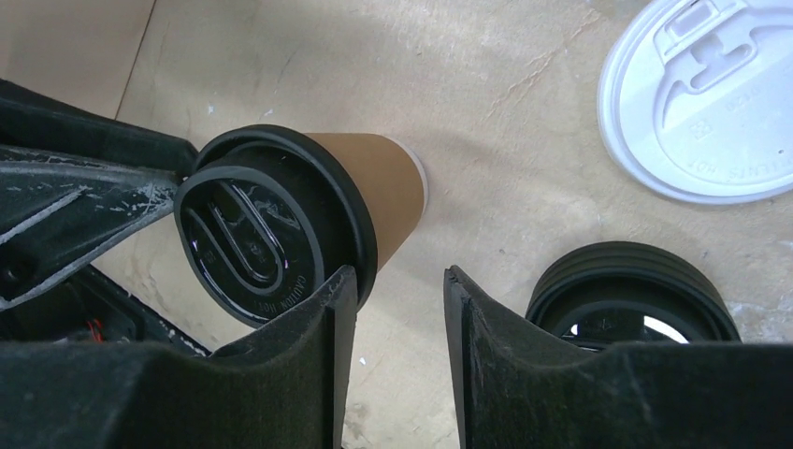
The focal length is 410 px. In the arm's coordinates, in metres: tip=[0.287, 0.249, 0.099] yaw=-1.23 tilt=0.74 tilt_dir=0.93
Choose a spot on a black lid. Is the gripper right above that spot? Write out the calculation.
Black lid: pixel (273, 222)
Going straight down, the gripper lands at: (474, 216)
Offset right in the picture ~ -0.039 m
Offset up in the picture ~ 0.020 m
Picture right, in the arm's axes = (cos(yaw), sin(yaw)) = (cos(-1.23), sin(-1.23)) = (0.334, -0.942)
Picture up, in the arm's axes = (-sin(yaw), cos(yaw)) = (0.942, 0.334)
Move = offset right * picture right + offset up * picture up = -0.039 * (0.334, -0.942) + 0.020 * (0.942, 0.334) = (0.006, 0.043) m
New position = tip + move = (0.287, 0.249) + (0.006, 0.043) = (0.293, 0.292) m
Length of the move = sqrt(0.006**2 + 0.043**2) = 0.043 m
Lined up (within 0.02 m)? 0.043 >= 0.02, so no
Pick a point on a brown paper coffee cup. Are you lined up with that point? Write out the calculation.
Brown paper coffee cup: pixel (383, 167)
Going straight down, the gripper lands at: (474, 216)
Offset right in the picture ~ -0.028 m
Offset up in the picture ~ 0.032 m
Picture right, in the arm's axes = (cos(yaw), sin(yaw)) = (cos(-1.23), sin(-1.23)) = (0.334, -0.942)
Picture up, in the arm's axes = (-sin(yaw), cos(yaw)) = (0.942, 0.334)
Move = offset right * picture right + offset up * picture up = -0.028 * (0.334, -0.942) + 0.032 * (0.942, 0.334) = (0.021, 0.037) m
New position = tip + move = (0.287, 0.249) + (0.021, 0.037) = (0.308, 0.286) m
Length of the move = sqrt(0.021**2 + 0.037**2) = 0.043 m
Lined up (within 0.02 m)? 0.043 >= 0.02, so no
